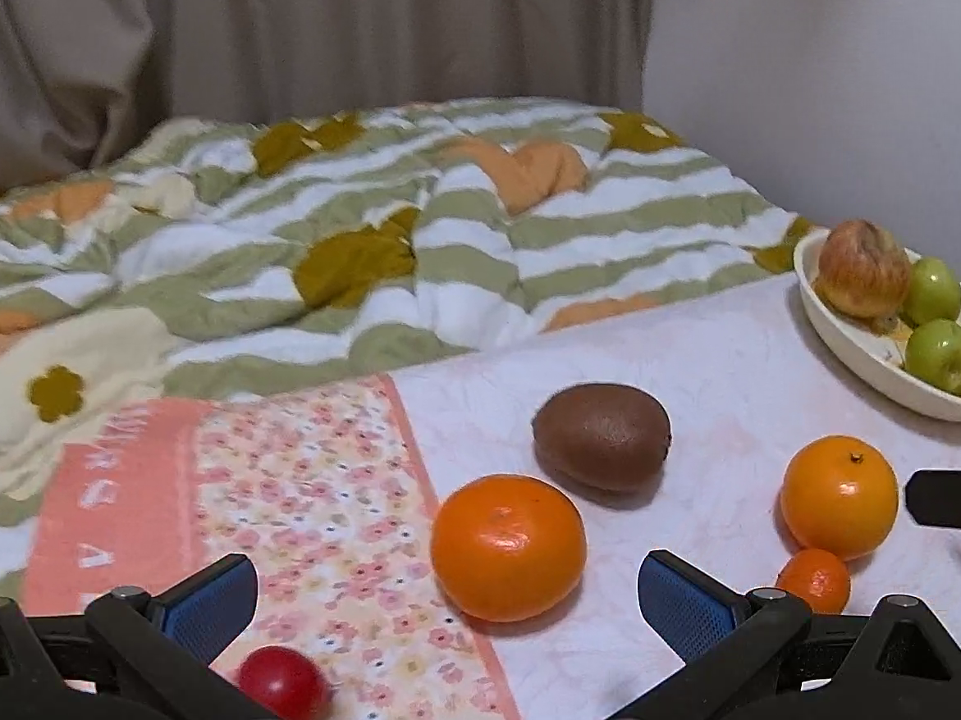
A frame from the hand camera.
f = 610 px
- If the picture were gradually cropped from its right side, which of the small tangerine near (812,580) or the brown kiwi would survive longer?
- the brown kiwi
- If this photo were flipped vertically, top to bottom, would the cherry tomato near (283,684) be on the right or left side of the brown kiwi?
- left
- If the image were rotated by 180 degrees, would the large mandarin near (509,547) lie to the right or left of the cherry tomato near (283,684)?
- left
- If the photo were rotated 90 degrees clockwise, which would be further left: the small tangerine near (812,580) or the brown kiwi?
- the small tangerine
